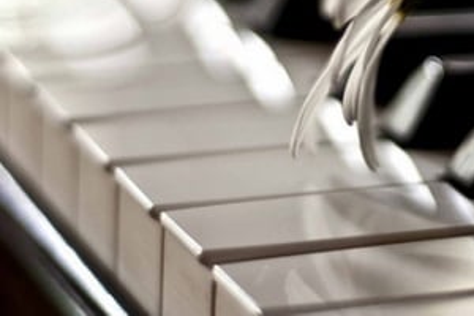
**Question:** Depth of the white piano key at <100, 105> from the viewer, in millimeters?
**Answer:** Approximately 409 millimeters.

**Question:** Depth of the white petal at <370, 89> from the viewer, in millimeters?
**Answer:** Approximately 328 millimeters.

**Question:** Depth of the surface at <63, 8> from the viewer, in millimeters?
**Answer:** Approximately 508 millimeters.

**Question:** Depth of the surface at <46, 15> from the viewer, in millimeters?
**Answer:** Approximately 497 millimeters.

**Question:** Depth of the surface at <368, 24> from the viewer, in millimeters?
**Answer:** Approximately 334 millimeters.

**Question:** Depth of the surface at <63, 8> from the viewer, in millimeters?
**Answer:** Approximately 508 millimeters.

